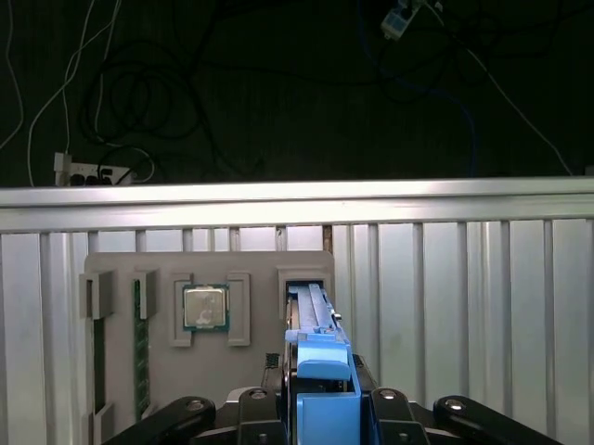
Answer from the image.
> Camera-wise, the processor chip at (204, 308) or pixel (459, 40), which is closer?
the processor chip at (204, 308)
> Between the grey tray at (260, 269) and pixel (209, 43), which is further from where the shot was taken?
The farther one is pixel (209, 43).
> I want the one farther from the camera, pixel (514, 281) or pixel (517, 75).
Pixel (517, 75) is deeper.
> what depth is pixel (465, 19) at
About 116.0 cm.
> How far away does pixel (350, 88) sit from the point where this was shot?
The camera is 115.3 cm from pixel (350, 88).
> At what distance from the camera does pixel (45, 113) appear?
The depth is 111.9 cm.
> In three-dimensional space, how far apart are the grey tray at (260, 269) and the processor chip at (204, 308)?
Close to 5.4 cm.
> Measure pixel (459, 40) to pixel (514, 281), straight line.
About 110.6 cm, straight-line.
